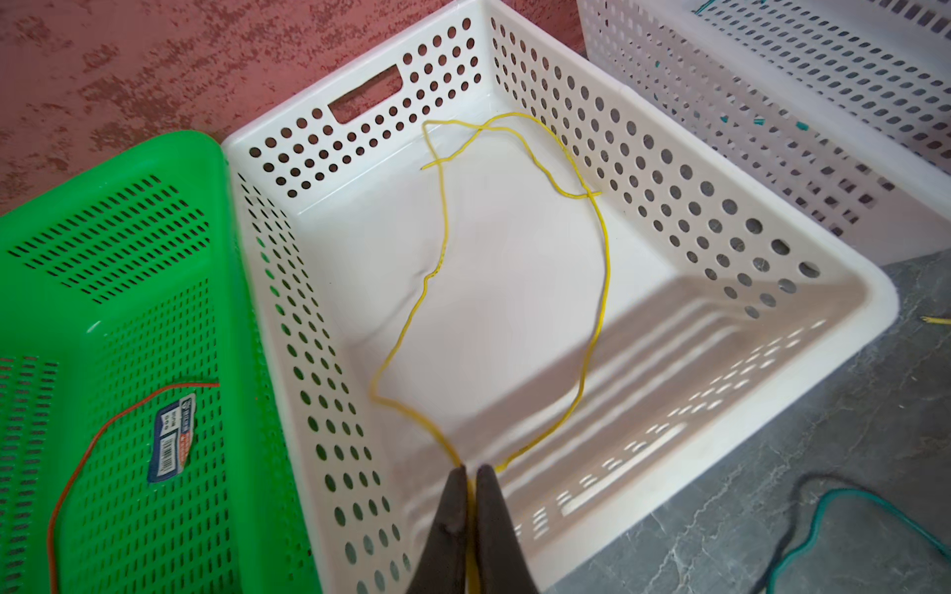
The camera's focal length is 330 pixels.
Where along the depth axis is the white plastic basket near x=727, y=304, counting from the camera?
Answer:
0.208 metres
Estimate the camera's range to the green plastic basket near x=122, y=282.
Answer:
0.309 metres
